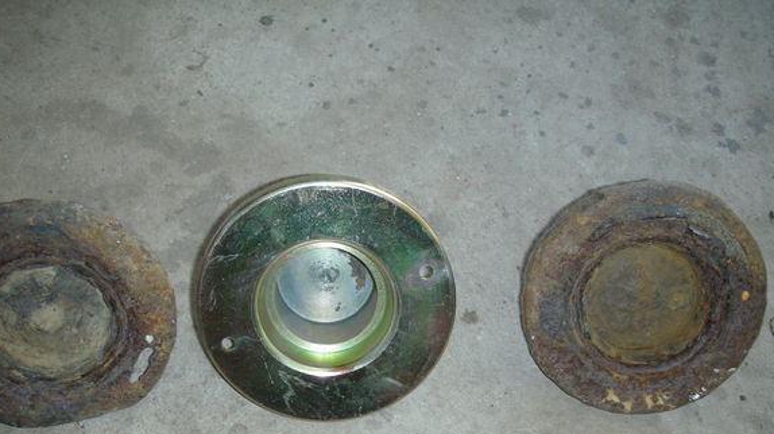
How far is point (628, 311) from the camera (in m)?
0.535
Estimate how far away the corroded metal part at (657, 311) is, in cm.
55.0
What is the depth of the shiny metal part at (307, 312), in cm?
53.4
